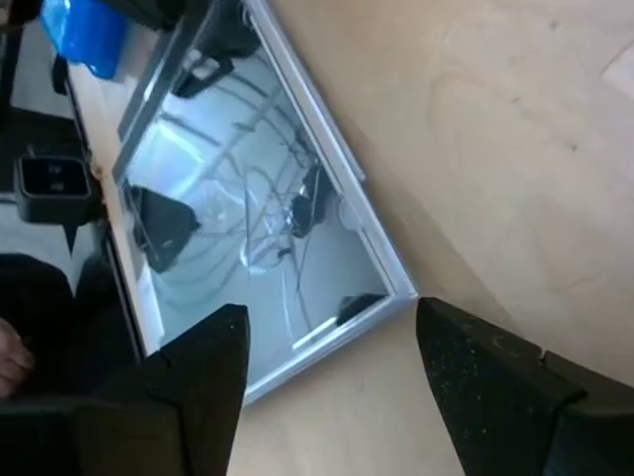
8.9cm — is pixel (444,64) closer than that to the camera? no
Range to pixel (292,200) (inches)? 5.9in
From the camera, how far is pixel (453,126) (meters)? 0.114m
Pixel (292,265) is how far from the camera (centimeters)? 15.0cm
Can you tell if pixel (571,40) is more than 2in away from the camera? yes
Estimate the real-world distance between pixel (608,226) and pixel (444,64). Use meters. 0.058m
